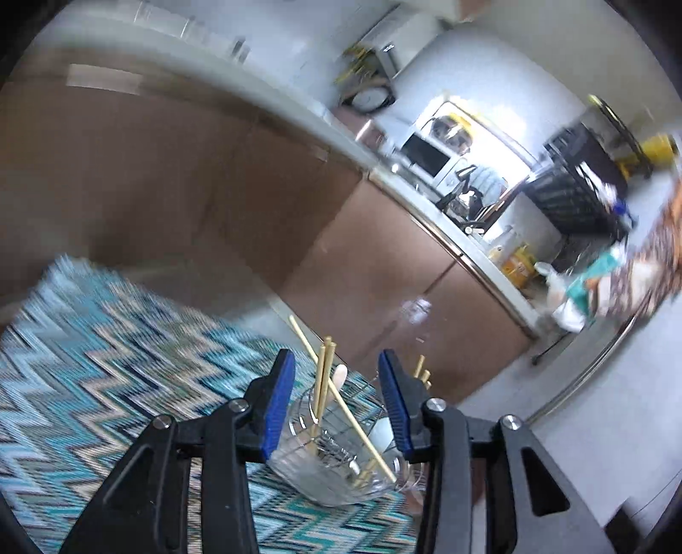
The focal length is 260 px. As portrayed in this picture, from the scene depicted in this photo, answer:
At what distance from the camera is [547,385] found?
0.583m

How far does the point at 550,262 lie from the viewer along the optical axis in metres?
1.093

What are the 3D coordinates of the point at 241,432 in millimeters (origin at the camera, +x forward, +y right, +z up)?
(68, -29, -45)

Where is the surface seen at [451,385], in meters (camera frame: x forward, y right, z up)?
(0.933, 0.457, -0.394)

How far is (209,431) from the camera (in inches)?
2.46

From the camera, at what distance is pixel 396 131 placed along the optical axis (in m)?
1.280

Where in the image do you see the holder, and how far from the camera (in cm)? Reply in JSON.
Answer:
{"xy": [323, 477], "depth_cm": 20.9}

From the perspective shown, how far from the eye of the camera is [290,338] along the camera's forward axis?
3.700ft

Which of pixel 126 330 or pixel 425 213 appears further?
pixel 425 213

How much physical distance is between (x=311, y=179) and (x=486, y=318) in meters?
0.746

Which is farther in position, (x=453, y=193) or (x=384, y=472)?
(x=453, y=193)

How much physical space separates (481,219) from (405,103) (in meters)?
0.810

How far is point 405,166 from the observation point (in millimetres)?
956

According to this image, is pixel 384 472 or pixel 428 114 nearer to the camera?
pixel 384 472

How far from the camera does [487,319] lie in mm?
830

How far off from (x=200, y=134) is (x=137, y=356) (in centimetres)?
31.6

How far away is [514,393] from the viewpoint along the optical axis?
2.205 ft

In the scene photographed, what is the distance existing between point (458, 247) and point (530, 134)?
3.404 feet
